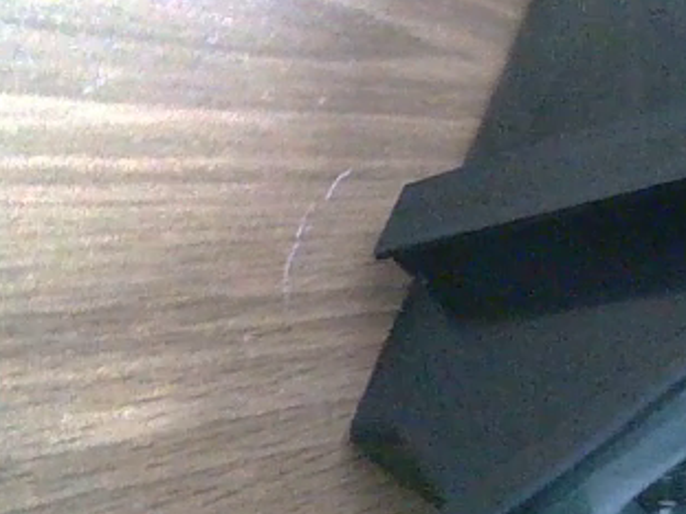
straight-line distance the surface at [388, 392] to the surface at [339, 490] = 0.015 m
the surface at [407, 306] distance to camera = 0.132 m
the surface at [209, 334] z distance from camera = 0.112 m
the surface at [271, 326] camera range = 0.118 m
the surface at [339, 490] depth (from camera) = 0.120 m
